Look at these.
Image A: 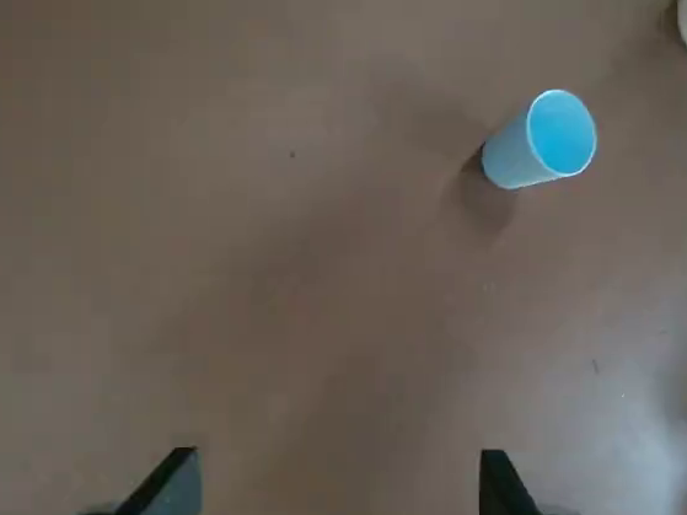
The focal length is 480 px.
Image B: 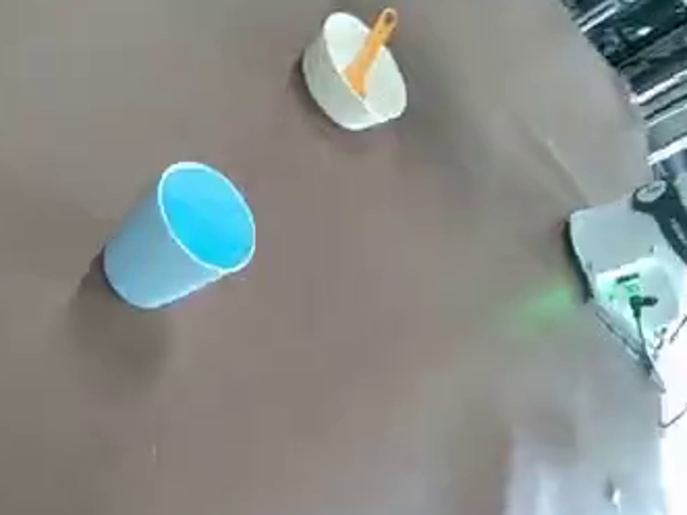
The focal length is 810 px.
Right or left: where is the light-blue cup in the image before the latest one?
Right.

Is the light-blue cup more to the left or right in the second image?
Left.

